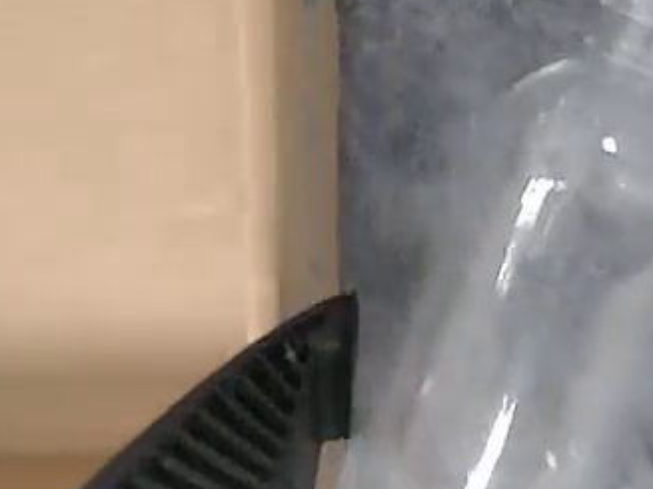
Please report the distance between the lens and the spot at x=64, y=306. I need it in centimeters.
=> 21.4 centimeters
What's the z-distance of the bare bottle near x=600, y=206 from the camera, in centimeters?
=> 17.3 centimeters
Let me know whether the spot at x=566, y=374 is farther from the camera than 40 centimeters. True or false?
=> false
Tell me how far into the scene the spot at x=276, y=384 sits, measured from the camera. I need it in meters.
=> 0.115 meters
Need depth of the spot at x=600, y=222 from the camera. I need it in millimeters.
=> 174 millimeters
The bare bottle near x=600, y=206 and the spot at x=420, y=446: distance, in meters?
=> 0.063 meters
